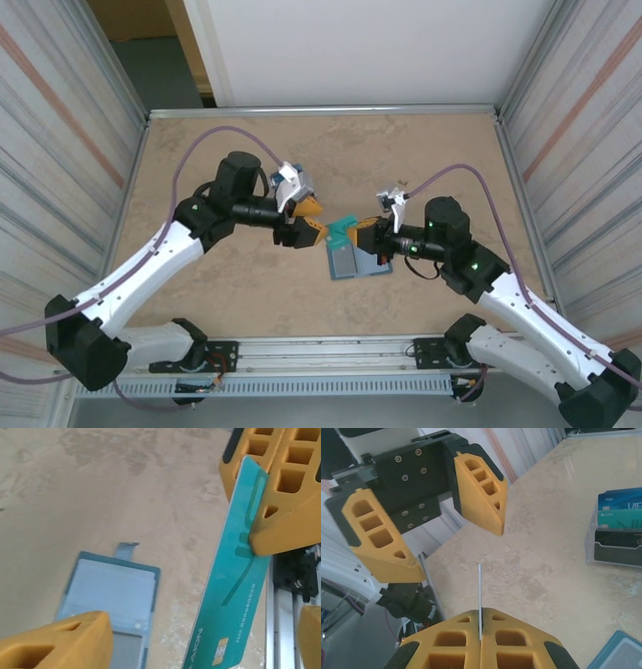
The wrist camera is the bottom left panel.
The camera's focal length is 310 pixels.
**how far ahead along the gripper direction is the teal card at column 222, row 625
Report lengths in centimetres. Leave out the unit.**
2.0

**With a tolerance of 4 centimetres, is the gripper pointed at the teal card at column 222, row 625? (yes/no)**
yes

